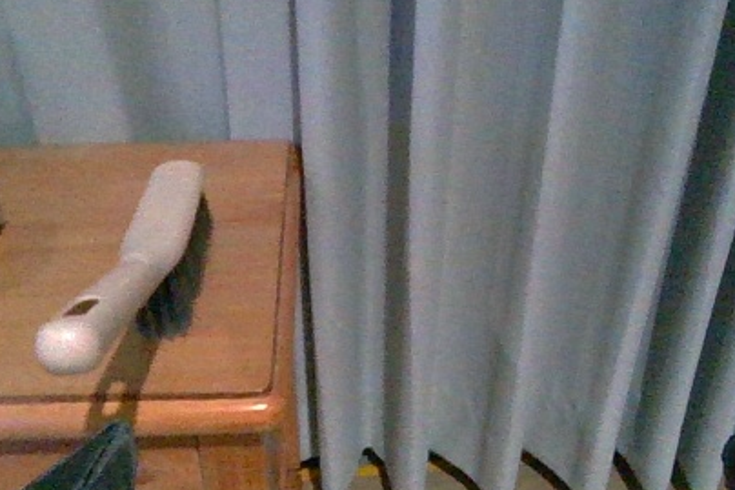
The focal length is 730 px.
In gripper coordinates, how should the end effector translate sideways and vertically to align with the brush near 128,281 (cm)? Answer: Left 12.6 cm, down 10.7 cm
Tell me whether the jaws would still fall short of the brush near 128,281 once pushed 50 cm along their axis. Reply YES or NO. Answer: NO
